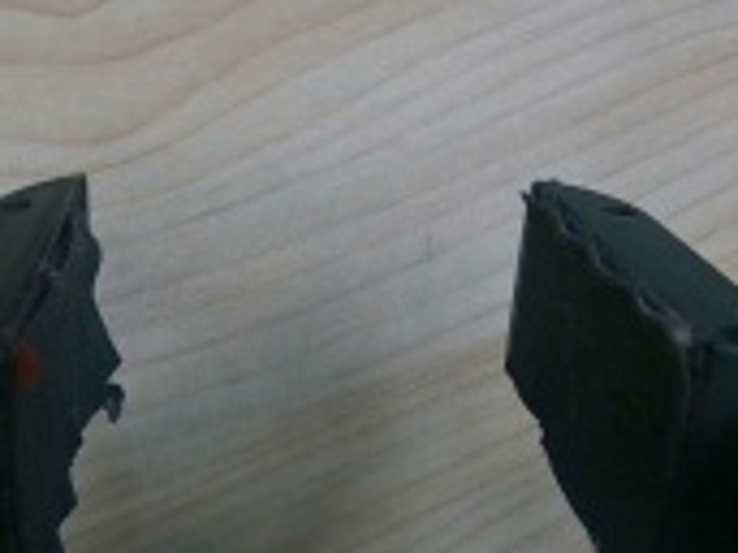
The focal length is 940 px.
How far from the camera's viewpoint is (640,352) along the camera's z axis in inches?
3.27

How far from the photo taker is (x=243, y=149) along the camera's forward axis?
14.2cm

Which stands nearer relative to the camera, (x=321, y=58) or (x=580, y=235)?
(x=580, y=235)

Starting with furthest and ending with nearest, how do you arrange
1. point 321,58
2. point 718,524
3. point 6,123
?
point 321,58 → point 6,123 → point 718,524

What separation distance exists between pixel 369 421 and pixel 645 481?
0.05m

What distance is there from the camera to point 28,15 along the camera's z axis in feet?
0.47

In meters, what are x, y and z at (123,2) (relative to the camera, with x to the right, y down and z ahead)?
(-0.040, -0.045, 0.148)

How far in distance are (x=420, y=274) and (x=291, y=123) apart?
3.1 centimetres

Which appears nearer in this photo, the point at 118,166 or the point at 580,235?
the point at 580,235

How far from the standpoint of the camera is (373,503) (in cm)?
12.4

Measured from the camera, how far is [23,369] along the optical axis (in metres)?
0.07

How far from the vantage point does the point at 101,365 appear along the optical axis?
0.11 meters

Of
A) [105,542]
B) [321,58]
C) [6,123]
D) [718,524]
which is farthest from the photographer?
[321,58]

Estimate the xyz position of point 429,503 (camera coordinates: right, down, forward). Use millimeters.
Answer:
(7, 29, 126)

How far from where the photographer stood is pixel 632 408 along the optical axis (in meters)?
0.09

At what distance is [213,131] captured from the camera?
0.14 m

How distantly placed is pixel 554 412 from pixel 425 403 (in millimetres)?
35

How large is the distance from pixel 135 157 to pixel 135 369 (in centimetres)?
3.3

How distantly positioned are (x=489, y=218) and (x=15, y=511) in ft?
0.31

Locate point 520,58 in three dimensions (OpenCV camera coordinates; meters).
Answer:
(0.025, -0.037, 0.164)

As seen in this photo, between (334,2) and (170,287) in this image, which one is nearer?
(170,287)

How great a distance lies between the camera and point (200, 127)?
0.14 metres

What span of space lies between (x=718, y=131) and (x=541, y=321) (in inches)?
3.33
